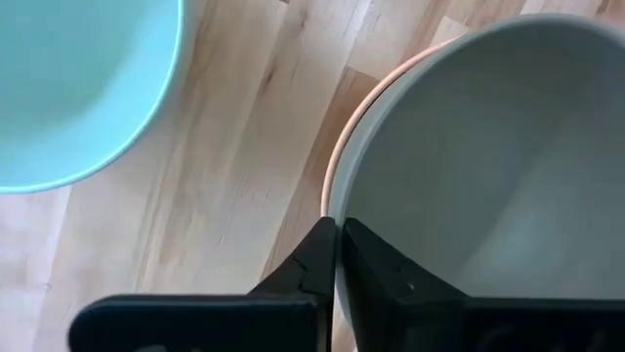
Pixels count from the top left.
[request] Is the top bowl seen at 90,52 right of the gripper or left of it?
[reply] Left.
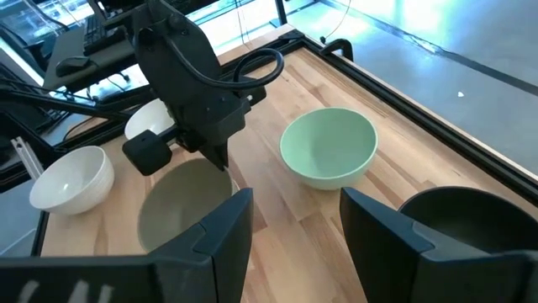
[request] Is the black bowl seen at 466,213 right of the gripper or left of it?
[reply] Right.
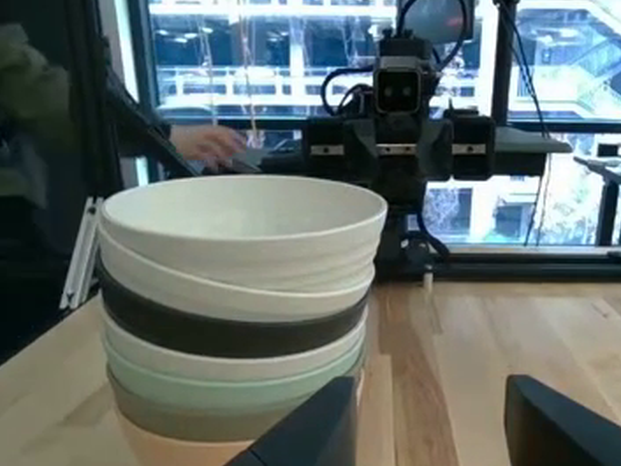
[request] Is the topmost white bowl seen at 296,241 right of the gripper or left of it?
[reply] Left.
